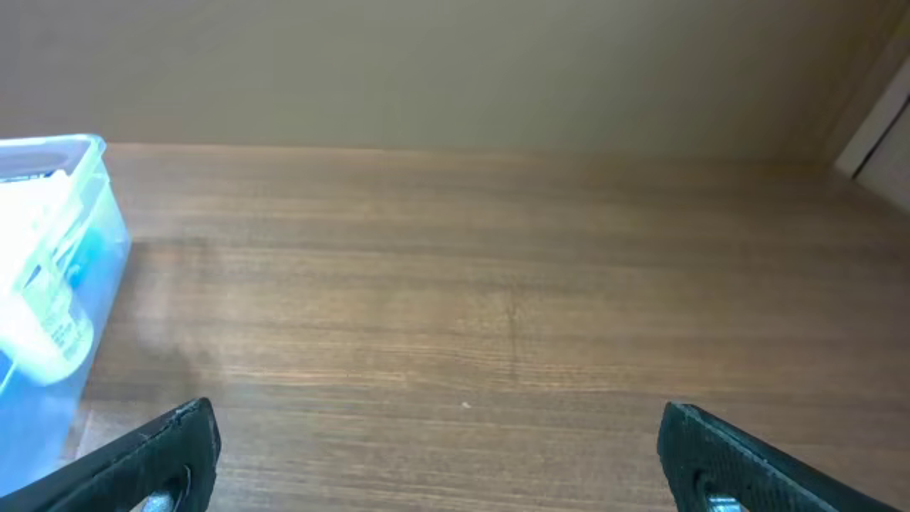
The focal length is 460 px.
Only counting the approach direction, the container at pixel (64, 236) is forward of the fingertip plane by 17.5cm.
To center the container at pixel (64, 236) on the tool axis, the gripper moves 22.8cm to the left and 3.1cm down.
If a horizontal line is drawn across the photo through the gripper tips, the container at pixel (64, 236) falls above it.
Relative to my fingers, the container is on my left.
